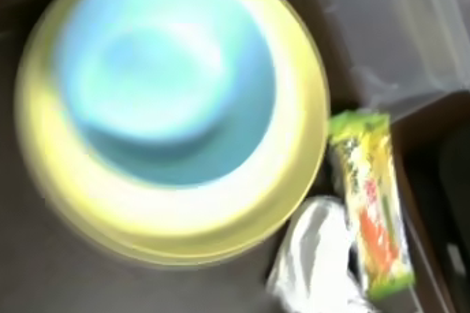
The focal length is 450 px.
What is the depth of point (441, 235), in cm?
32.9
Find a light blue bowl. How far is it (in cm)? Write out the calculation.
Pixel: (163, 67)
Edge pixels: (93, 148), (238, 3)
Size in pixels = sqrt((238 - 93)^2 + (148 - 3)^2) = 205 px
Actual size: about 12.7 cm
Distance from the camera = focal length * actual size / size in pixels = 450 * 12.7 / 205 = 27.9 cm
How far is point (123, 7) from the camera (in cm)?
25.9
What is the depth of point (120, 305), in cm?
27.2
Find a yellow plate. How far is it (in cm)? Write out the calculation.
Pixel: (190, 224)
Edge pixels: (17, 107), (327, 107)
Size in pixels = 327 - 17 = 310 px
Actual size: about 18.9 cm
Distance from the camera = focal length * actual size / size in pixels = 450 * 18.9 / 310 = 27.4 cm
